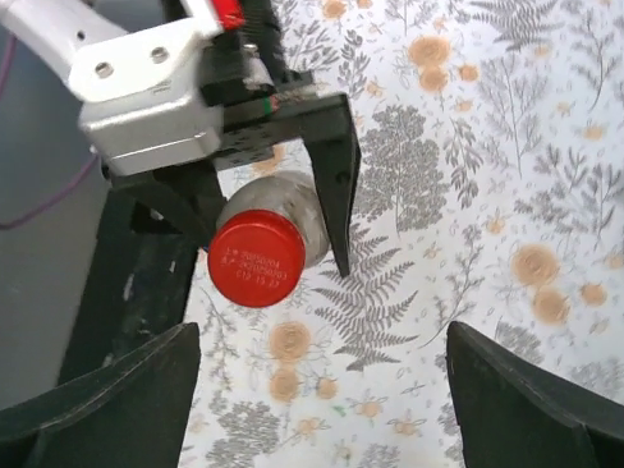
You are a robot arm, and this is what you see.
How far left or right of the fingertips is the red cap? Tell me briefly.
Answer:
That's 2.8cm to the left.
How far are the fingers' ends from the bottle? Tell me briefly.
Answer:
Something like 6.5cm.
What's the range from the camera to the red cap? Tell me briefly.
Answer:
20.6cm.
